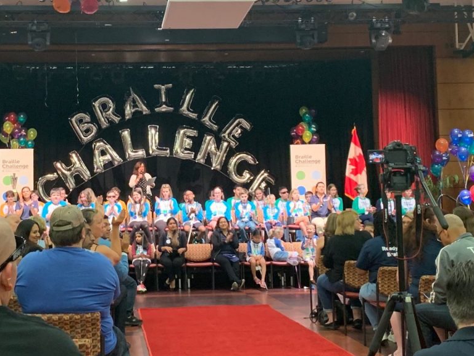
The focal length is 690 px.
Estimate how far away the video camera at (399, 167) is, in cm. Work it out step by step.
Edges: (386, 145), (410, 187)
Real size ~ 26.9 cm
Size in pixels = sqrt((410 - 386)**2 + (187 - 145)**2) = 48 px
Depth = focal length * real size / size in pixels = 690 * 26.9 / 48 = 386.7 cm
